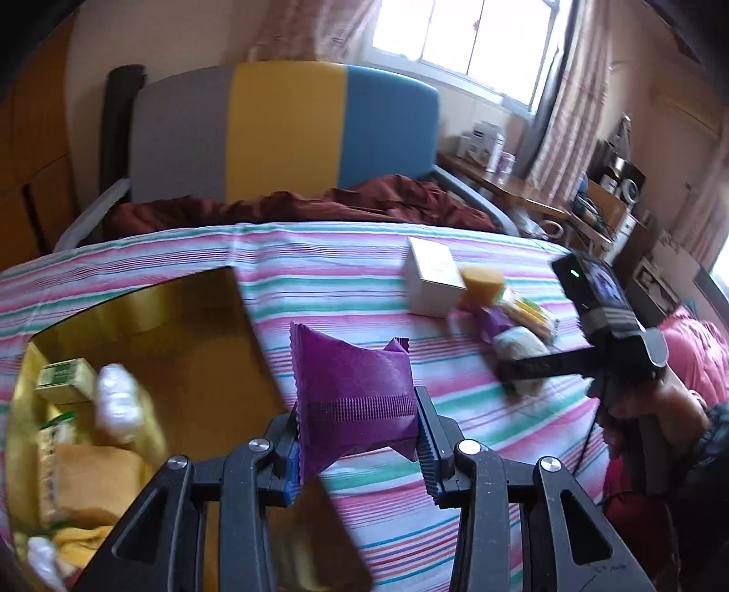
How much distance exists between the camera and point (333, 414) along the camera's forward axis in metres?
0.088

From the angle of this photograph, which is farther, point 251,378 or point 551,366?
point 251,378

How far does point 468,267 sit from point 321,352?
11.07 inches

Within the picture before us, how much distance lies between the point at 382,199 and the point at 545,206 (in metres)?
0.820

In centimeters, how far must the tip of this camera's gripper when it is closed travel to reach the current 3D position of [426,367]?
15.1

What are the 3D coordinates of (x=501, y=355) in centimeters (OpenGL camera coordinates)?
(15.1, -4.0, -27.6)

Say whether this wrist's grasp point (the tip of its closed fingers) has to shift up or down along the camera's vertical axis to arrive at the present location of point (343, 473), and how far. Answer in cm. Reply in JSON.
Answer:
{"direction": "down", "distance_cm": 7.7}

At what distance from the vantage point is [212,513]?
5.40 inches

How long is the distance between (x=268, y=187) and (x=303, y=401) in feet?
2.961

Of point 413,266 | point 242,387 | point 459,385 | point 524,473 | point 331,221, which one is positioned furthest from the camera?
point 331,221

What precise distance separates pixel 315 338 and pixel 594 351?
0.198 m

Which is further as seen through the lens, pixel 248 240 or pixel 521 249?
pixel 521 249

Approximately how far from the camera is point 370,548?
0.141 meters

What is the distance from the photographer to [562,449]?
212 millimetres

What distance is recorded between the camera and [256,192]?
80.7cm

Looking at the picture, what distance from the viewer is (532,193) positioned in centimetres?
105.2

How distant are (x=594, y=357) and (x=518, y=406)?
11.4 cm

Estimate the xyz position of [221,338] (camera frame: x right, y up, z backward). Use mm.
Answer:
(-136, -19, -246)

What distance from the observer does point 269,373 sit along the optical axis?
230 millimetres

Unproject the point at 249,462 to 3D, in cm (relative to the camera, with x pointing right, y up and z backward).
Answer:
(-3.1, -4.0, -6.6)

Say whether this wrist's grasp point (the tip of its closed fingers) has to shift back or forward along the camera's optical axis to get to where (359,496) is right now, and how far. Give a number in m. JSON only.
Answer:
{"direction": "forward", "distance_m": 0.038}

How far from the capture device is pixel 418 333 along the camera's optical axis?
0.985 ft

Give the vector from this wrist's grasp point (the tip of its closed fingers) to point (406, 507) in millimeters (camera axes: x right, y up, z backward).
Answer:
(32, -101, -35)

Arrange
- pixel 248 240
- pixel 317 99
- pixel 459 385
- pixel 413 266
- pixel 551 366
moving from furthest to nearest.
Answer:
1. pixel 317 99
2. pixel 248 240
3. pixel 413 266
4. pixel 459 385
5. pixel 551 366

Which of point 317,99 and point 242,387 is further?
point 317,99

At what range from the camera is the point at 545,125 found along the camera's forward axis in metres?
1.076

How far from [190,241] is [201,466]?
39.0 centimetres
